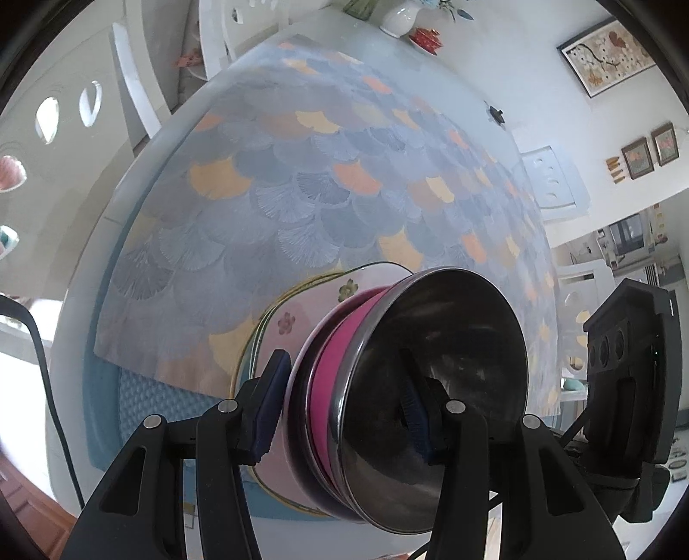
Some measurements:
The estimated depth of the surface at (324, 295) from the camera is 16.7 cm.
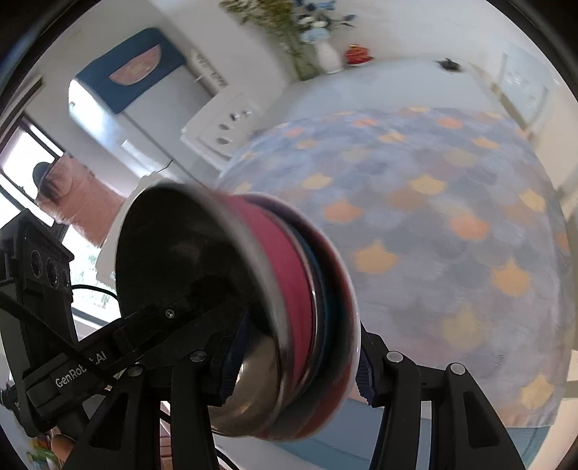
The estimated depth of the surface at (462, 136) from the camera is 27.6 cm.
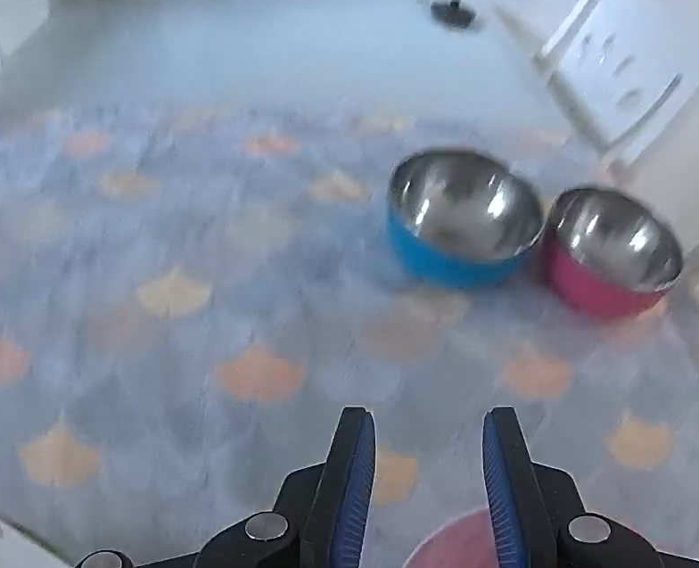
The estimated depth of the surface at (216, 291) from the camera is 39.1 cm.
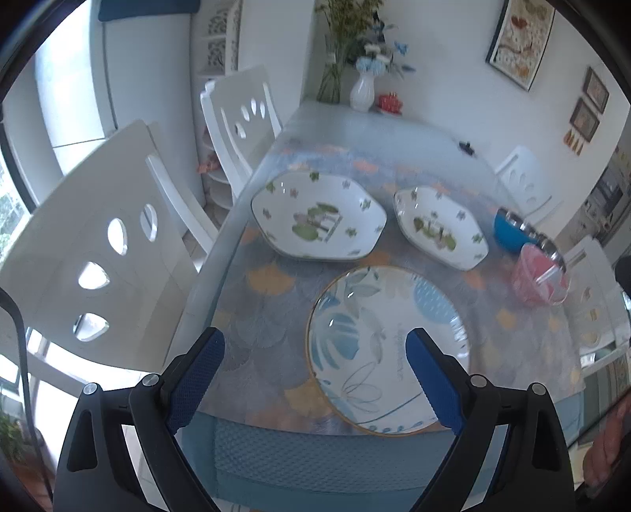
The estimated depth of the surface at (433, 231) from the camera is 39.4 cm.
